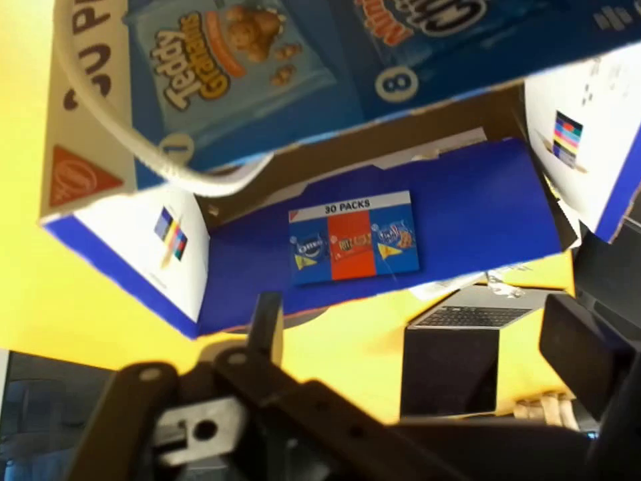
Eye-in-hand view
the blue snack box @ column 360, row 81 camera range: 16.8 centimetres
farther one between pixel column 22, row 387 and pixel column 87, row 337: pixel column 22, row 387
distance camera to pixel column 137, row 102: 18.3 centimetres
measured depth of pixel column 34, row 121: 43.6 centimetres
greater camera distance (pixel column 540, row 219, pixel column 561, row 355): pixel column 540, row 219
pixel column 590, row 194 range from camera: 26.8 centimetres
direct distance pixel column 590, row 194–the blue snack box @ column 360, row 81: 17.0 centimetres
